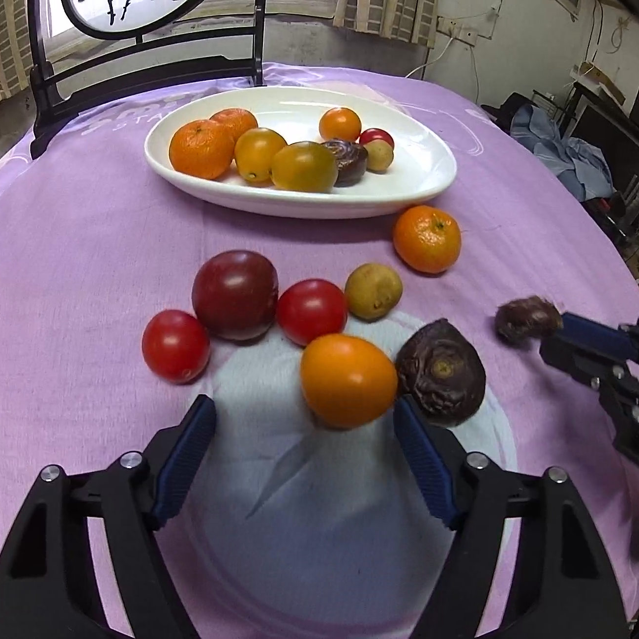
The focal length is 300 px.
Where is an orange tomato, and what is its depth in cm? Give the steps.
Location: (347, 378)
Endpoints: (301, 381), (397, 381)
Size in the image = 397 − 301 = 96 px
Actual size ≈ 3.6 cm
Depth = focal length × actual size / size in the image = 300 × 3.6 / 96 = 11.2 cm
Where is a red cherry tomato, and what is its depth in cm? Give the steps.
Location: (312, 309)
Endpoints: (278, 323), (345, 297)
Size in the image = √((345 − 278)² + (323 − 297)²) = 72 px
Actual size ≈ 3.1 cm
Depth = focal length × actual size / size in the image = 300 × 3.1 / 72 = 12.9 cm
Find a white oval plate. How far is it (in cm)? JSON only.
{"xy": [421, 171], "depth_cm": 22.0}
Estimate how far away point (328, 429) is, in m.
0.121
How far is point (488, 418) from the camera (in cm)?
12.7
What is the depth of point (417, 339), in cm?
12.7
